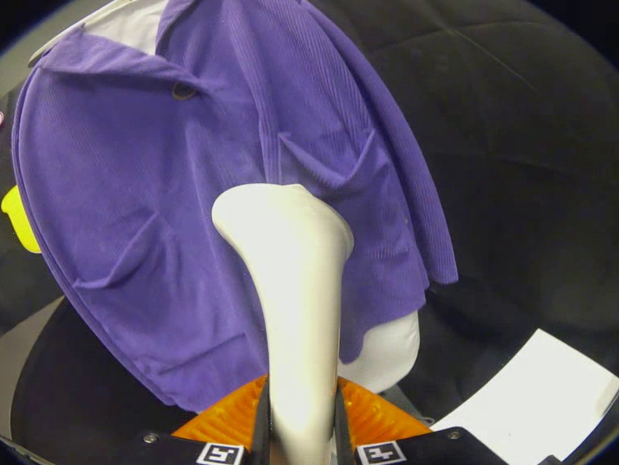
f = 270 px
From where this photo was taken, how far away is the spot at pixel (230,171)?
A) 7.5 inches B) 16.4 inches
A
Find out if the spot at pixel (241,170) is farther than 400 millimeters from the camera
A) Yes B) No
B
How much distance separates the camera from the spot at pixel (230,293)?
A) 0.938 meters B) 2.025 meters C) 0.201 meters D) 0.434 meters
C
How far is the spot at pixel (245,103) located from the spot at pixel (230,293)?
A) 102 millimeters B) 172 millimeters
B
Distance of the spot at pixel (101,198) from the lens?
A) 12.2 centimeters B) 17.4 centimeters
B
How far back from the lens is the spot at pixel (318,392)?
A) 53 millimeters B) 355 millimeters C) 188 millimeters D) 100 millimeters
D
